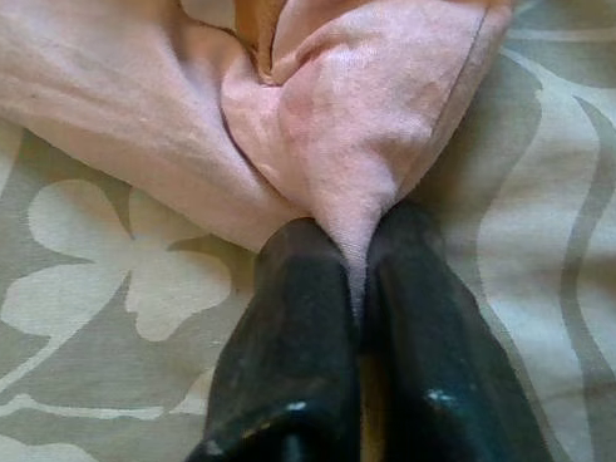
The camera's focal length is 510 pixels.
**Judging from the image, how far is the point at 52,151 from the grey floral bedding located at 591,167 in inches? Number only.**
4.5

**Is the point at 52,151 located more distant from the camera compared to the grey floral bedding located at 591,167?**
yes

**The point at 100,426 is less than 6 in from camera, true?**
yes

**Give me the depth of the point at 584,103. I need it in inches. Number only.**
3.7

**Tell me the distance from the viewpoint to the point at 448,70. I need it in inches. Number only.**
3.4

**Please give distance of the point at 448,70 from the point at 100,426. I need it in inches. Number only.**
3.9

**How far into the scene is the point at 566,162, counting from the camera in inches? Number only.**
3.6

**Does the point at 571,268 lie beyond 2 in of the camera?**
yes

